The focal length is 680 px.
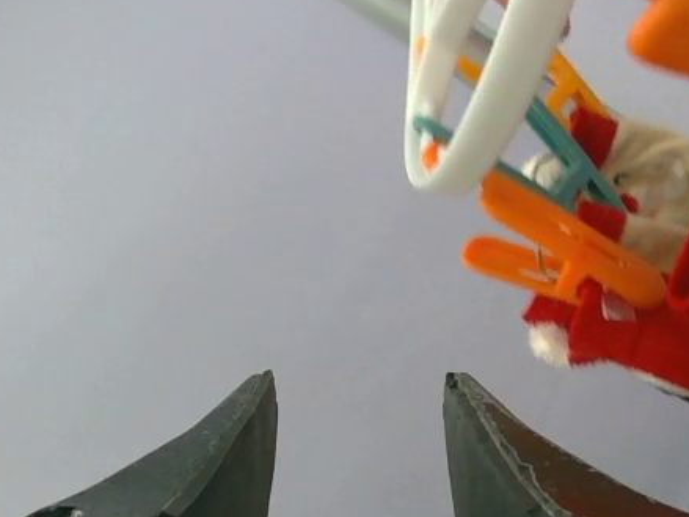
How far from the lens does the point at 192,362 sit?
70.0cm

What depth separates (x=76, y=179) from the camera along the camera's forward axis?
28.24 inches

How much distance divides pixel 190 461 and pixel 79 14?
752mm

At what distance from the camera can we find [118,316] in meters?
0.701

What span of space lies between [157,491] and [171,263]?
2.135 feet

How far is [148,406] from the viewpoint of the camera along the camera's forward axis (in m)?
0.690

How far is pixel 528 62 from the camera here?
13.9 centimetres

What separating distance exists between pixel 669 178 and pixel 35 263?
63.2 cm

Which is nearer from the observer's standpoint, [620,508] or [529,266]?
[620,508]

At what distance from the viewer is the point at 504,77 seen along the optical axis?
0.143 metres

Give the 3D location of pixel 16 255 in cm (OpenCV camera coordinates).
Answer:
(-33.4, -0.2, 70.2)

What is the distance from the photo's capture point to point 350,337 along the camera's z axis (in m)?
0.716

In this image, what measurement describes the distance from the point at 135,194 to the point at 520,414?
18.48 inches

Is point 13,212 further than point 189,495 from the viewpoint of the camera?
Yes

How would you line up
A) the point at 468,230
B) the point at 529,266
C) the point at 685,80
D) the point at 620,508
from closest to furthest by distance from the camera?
the point at 620,508 < the point at 529,266 < the point at 685,80 < the point at 468,230

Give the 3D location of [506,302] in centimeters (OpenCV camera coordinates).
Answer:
(17.7, 4.9, 73.4)

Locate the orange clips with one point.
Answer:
(561, 236)

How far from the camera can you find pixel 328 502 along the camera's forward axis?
687 mm
